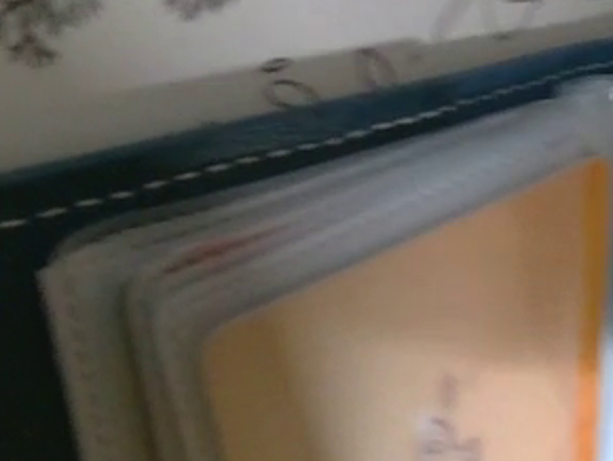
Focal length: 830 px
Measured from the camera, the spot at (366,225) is 8.3 cm away.
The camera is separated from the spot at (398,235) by 8.5 cm.
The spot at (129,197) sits 7.3 cm from the camera.
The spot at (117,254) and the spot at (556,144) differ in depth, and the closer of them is the spot at (117,254).
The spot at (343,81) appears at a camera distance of 8.4 cm.
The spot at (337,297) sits 8.3 cm from the camera.
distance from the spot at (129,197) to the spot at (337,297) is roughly 2.3 cm
